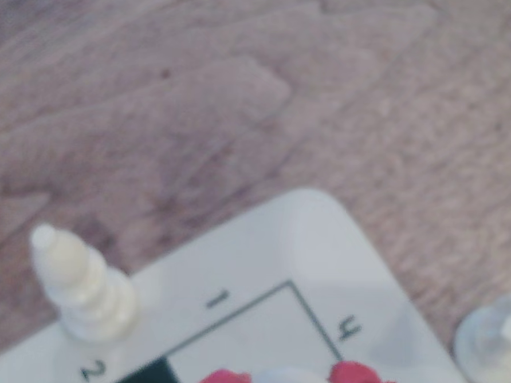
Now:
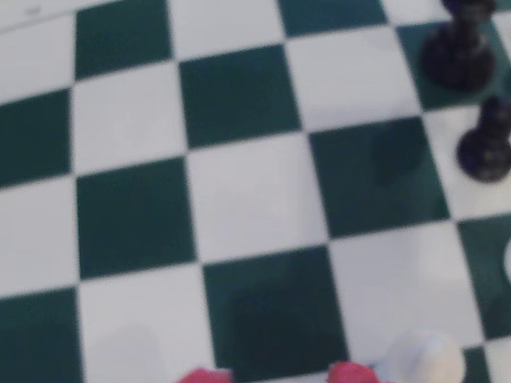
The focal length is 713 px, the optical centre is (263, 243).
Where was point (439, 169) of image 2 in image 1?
out of view
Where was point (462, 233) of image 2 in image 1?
out of view
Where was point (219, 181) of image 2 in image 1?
out of view
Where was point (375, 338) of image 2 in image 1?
out of view
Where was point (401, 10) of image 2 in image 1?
out of view
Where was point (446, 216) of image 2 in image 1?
out of view
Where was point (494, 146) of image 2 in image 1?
out of view
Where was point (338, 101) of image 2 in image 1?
out of view
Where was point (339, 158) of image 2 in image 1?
out of view
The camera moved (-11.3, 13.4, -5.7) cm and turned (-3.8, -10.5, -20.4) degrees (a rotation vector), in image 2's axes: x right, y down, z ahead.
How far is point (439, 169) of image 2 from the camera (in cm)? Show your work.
Match in image 1: out of view, so can't triangulate
Depth by eye ~ 20.6 cm
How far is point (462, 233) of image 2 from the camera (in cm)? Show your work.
Match in image 1: out of view, so can't triangulate
Depth by eye ~ 19.8 cm
